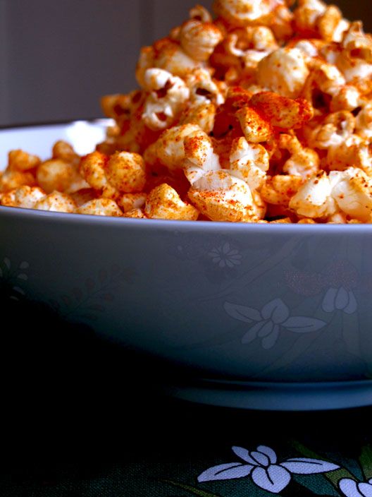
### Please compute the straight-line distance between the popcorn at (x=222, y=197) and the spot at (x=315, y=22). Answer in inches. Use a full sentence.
The vector from the popcorn at (x=222, y=197) to the spot at (x=315, y=22) has a length of 6.3 inches.

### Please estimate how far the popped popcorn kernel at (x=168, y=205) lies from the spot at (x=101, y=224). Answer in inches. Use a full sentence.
Going straight from the popped popcorn kernel at (x=168, y=205) to the spot at (x=101, y=224) covers 1.9 inches.

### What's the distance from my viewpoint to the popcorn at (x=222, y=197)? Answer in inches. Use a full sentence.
In this image, the depth of the popcorn at (x=222, y=197) is roughly 18.2 inches.

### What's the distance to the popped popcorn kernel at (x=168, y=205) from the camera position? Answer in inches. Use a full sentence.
Relative to the camera, the popped popcorn kernel at (x=168, y=205) sits at a depth of 18.4 inches.

